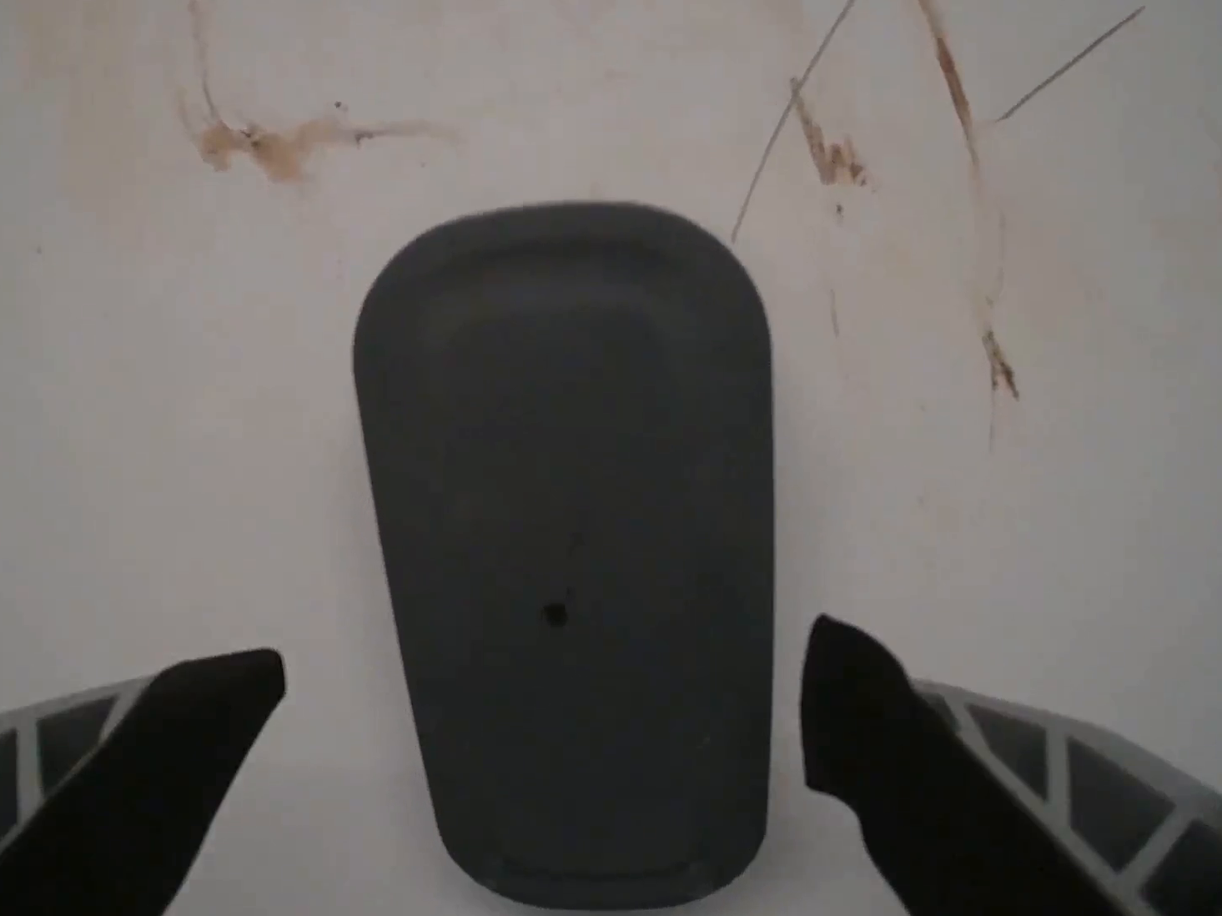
For my lab report, what is the width of the grey eraser? Tell me briefly.
Maybe 5.9 cm.
Tell me the distance from the viewpoint to the grey eraser. Tell me briefly.
12.0 cm.
